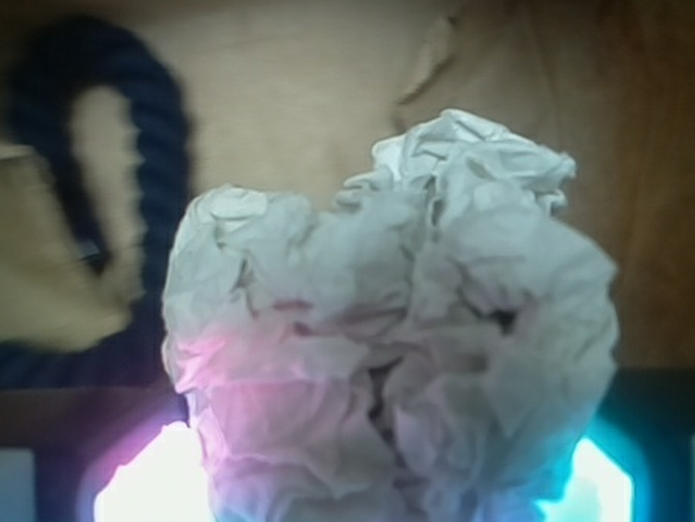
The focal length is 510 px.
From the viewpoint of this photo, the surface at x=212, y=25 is 16.0 cm away.
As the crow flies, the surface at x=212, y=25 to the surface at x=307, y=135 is 4.7 cm.
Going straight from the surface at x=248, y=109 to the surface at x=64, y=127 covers 5.8 cm.
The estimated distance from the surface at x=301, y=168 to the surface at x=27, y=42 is 9.4 cm.
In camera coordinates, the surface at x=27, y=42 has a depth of 14.8 cm.
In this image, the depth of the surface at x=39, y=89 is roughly 14.5 cm.
